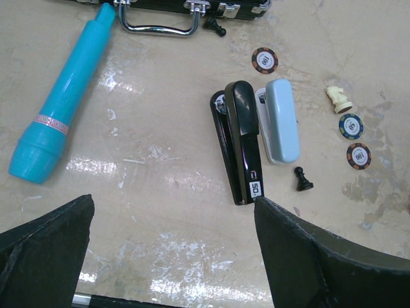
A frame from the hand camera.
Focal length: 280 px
is the black pawn @ [302, 180] behind the teal flashlight @ [63, 96] depth-wise
(yes/no)
=> Yes
Please tell me the depth of point [328, 270] as seen from the camera. Report lengths in cm. Just the number.
=> 7.5
Depth reading at the light blue stapler @ [279, 122]? Report lengths in cm. Just the number.
=> 34.2
How far off is the black stapler @ [242, 144] from whoever took this picture? Report lengths in cm. Just the number.
=> 31.8
